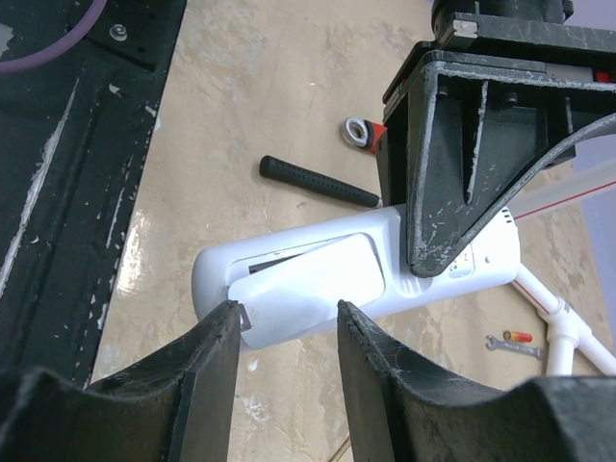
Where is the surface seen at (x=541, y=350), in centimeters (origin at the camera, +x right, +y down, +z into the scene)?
(28.7, 14.7, 51.7)

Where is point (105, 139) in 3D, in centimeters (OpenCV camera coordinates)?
(-15.1, -6.8, 30.6)

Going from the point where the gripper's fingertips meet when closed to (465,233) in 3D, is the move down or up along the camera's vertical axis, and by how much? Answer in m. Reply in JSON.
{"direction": "up", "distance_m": 0.027}

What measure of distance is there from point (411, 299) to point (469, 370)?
31.9 centimetres

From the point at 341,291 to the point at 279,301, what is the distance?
0.080 feet

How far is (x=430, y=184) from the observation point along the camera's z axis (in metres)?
0.168

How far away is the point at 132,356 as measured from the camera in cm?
26.7

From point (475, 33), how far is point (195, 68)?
0.277 meters

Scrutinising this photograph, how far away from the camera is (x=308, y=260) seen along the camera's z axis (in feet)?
0.514

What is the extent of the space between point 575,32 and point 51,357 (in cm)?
31.3

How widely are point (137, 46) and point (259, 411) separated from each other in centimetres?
30.5

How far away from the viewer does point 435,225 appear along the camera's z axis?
0.543 ft

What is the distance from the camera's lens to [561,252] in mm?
634

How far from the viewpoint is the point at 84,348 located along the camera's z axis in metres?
0.254

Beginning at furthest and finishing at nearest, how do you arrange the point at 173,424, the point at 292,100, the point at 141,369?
the point at 292,100
the point at 141,369
the point at 173,424

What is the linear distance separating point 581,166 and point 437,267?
759mm

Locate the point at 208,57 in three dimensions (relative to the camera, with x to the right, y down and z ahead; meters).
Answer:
(-0.092, -0.160, 0.383)

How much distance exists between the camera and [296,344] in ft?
1.101

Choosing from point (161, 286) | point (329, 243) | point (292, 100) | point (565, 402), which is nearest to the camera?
point (565, 402)

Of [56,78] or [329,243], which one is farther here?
[56,78]

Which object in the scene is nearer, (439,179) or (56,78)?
(439,179)

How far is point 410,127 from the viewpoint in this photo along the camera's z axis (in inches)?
6.76

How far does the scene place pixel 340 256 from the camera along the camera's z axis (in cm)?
16.1

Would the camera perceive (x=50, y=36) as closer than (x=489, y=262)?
No

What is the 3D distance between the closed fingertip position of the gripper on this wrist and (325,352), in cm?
21.5

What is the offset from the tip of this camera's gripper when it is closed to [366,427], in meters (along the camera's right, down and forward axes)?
(0.018, 0.013, -0.061)

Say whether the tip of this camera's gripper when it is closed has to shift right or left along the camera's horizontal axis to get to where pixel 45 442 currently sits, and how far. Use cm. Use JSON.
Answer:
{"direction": "left", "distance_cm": 1.6}
